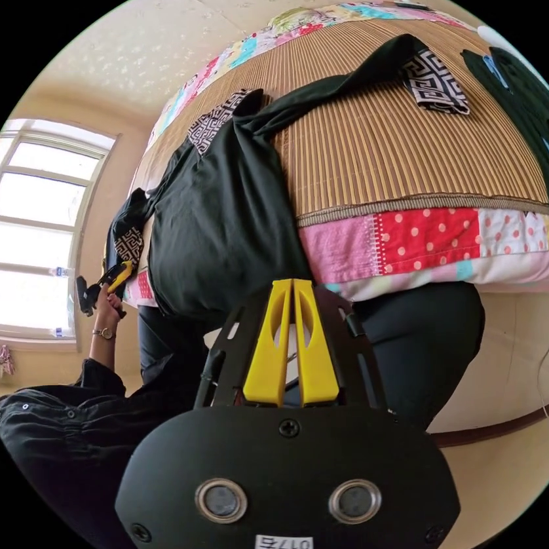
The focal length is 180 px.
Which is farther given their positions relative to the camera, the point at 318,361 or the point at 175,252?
the point at 175,252

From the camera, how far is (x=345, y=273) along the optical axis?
0.627 feet

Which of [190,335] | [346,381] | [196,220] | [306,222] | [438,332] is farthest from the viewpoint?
[190,335]

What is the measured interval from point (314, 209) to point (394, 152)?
11.4cm

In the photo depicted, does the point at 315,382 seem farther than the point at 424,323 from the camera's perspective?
No

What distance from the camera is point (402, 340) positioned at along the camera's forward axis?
0.140 m

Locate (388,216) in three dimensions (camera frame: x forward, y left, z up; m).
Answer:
(0.151, -0.108, 0.058)

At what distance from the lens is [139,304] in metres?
0.546

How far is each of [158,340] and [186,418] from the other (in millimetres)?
513

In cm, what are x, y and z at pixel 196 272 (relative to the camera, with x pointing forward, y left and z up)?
(31.5, 13.9, 0.4)

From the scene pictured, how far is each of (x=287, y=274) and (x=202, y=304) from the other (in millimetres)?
201

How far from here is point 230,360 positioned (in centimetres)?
6.9

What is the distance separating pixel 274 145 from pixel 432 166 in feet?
0.747

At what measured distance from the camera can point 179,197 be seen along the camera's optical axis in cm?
39.2

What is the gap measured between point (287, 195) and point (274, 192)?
0.019 metres

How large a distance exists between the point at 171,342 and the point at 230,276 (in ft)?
1.087

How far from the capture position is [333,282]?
0.202 m

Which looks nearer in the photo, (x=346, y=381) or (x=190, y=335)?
(x=346, y=381)

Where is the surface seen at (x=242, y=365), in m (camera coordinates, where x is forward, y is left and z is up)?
(0.066, 0.013, -0.036)

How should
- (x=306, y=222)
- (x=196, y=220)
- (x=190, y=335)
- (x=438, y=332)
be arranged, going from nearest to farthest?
(x=438, y=332) → (x=306, y=222) → (x=196, y=220) → (x=190, y=335)

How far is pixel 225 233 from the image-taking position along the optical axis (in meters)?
0.272

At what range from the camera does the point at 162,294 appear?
0.416 m

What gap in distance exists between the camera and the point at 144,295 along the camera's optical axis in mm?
509
